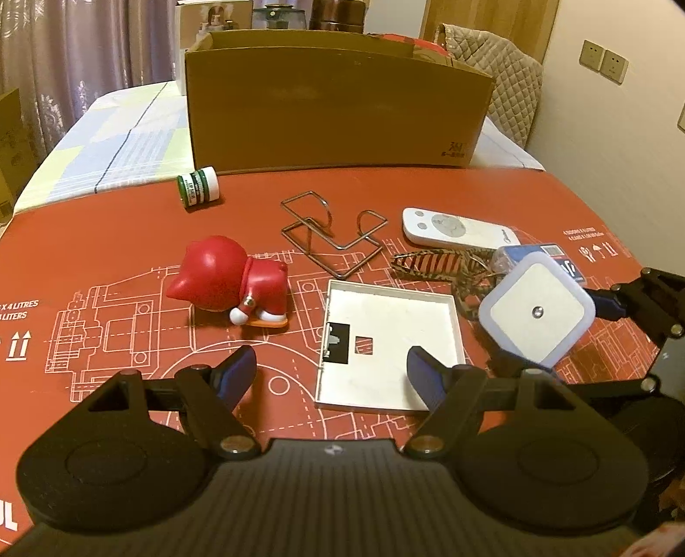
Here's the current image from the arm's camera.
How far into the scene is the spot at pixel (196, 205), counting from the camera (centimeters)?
26.3 centimeters
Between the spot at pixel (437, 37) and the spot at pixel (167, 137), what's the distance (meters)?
0.679 meters
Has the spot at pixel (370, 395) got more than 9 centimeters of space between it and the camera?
Yes
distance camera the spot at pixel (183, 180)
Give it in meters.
0.241 meters
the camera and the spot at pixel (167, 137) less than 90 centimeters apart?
Yes
